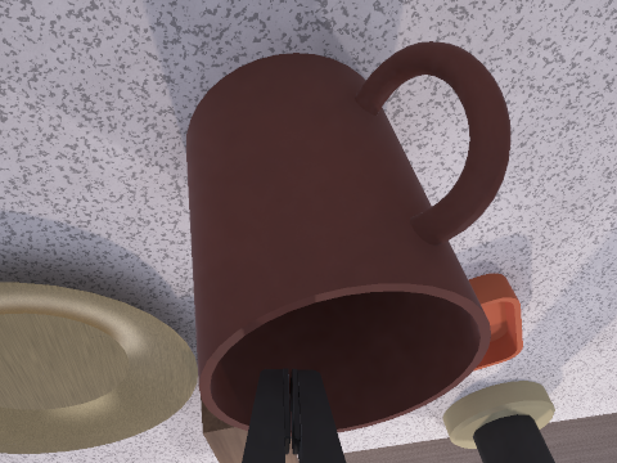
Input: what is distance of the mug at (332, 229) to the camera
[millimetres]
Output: About 136 mm.
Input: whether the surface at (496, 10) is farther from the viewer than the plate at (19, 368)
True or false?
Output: False
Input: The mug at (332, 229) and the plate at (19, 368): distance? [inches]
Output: 10.0 in
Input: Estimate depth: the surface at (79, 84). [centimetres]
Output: The depth is 18.7 cm.
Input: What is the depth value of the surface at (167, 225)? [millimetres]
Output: That's 247 mm.
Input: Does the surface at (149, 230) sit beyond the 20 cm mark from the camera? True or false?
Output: True
